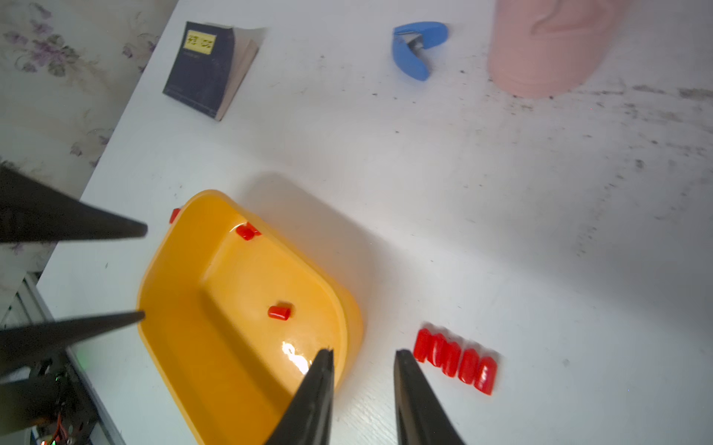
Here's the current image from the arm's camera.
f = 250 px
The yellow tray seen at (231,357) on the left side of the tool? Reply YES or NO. YES
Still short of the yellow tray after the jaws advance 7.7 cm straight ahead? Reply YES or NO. YES
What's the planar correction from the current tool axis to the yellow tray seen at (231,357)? left 14.4 cm / down 16.7 cm
